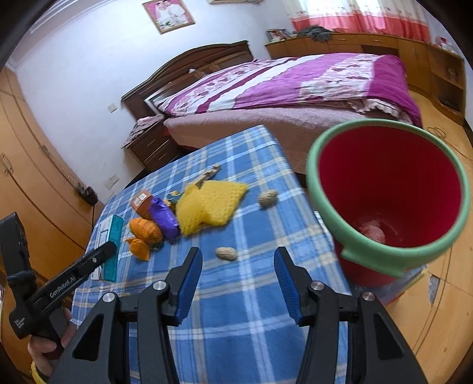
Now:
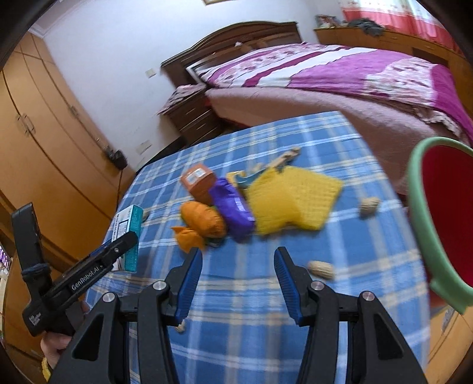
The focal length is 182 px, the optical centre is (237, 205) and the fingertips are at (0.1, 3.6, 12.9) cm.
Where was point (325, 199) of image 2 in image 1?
[231, 200]
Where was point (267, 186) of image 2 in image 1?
[187, 199]
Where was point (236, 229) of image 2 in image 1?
[167, 234]
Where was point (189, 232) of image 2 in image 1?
[136, 241]
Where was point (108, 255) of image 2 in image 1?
[84, 265]
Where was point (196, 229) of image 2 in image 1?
[141, 238]
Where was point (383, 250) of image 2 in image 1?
[281, 231]
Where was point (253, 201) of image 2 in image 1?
[178, 211]
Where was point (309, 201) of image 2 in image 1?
[217, 204]
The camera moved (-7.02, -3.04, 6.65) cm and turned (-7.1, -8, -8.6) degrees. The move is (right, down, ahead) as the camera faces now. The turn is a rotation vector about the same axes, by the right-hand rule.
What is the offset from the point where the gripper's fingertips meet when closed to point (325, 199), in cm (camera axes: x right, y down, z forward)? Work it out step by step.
In image 1: (231, 200)
Lens distortion: too large to triangulate
Estimated depth ~ 18.8 cm
Right of the camera ~ 9.9 cm
Down from the camera ~ -0.7 cm
From the fingertips = (right, down, depth) - fingertips = (9.9, -0.7, 18.8) - (0.1, 3.6, 12.9) = (9.8, -4.3, 5.9) cm
If I closed now, would that point be between the fingertips? no
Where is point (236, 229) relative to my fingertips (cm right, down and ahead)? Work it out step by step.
In image 1: (167, 234)
Lens distortion: too large to triangulate
Estimated depth ~ 20.9 cm
Right of the camera = (x - centre x) * depth / focal length = (236 - 237) * 20.9 / 182 = -0.1 cm
Down from the camera = (y - centre y) * depth / focal length = (229 - 205) * 20.9 / 182 = 2.8 cm
From the fingertips = (right, down, depth) - fingertips = (-0.1, 2.8, 20.9) - (0.1, 3.6, 12.9) = (-0.2, -0.8, 8.0) cm
If I closed now, would that point be between the fingertips? no
